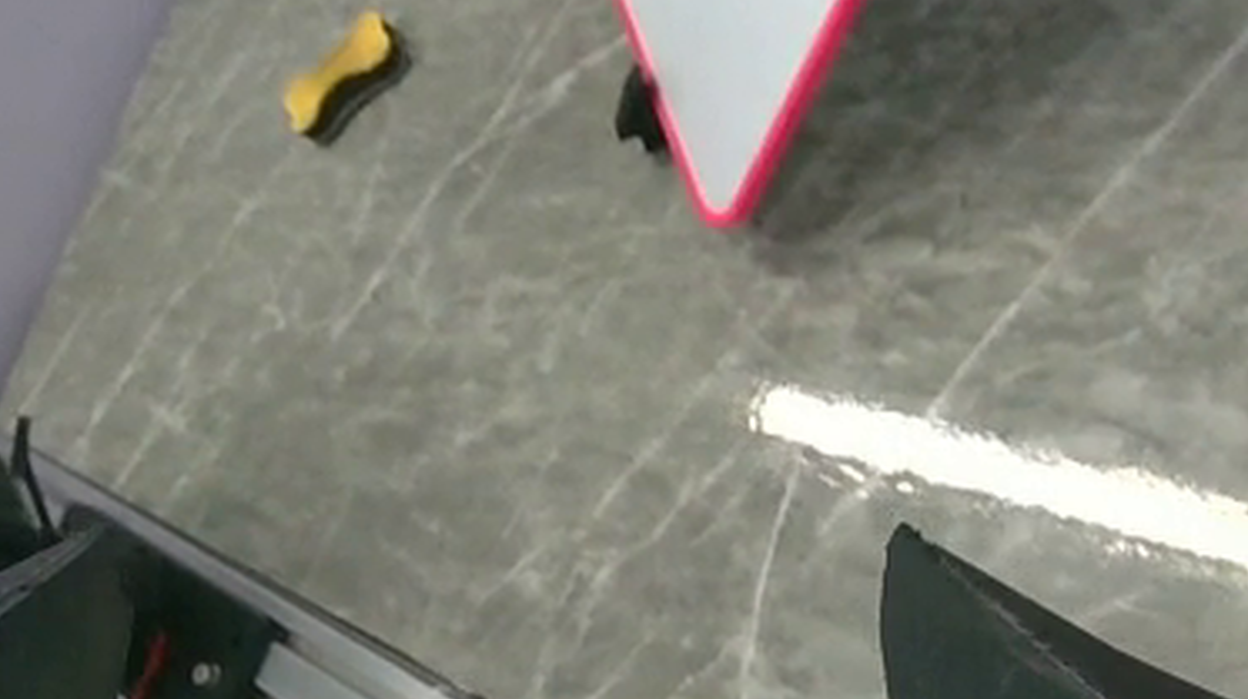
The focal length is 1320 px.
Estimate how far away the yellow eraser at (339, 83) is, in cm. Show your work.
Actual span ≈ 7.6 cm
Edge pixels: (293, 126), (397, 32)
Apparent span = √((397 − 293)² + (126 − 32)²) = 140 px
Distance = focal length × actual span ÷ apparent span = 1320 × 7.6 ÷ 140 = 71.7 cm
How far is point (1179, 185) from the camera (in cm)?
40.7
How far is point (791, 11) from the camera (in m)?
0.424
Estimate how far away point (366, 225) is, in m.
0.663
